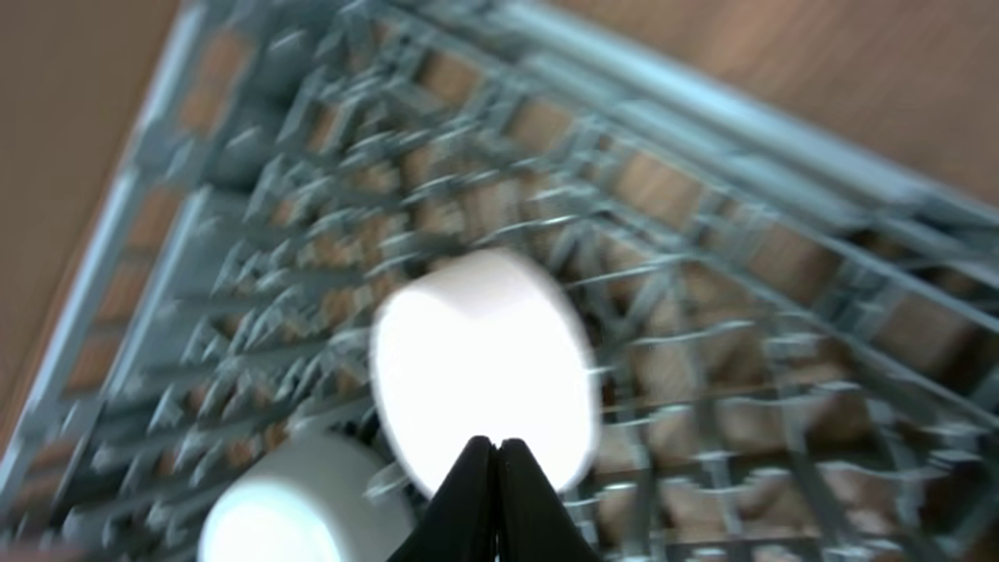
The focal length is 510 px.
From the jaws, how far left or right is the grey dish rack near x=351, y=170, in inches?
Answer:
Left: 3.8 inches.
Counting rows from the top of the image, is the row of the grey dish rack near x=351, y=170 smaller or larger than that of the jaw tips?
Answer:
Smaller.
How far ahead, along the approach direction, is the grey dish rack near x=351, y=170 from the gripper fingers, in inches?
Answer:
10.2 inches.
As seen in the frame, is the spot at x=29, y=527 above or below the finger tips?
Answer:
Below.
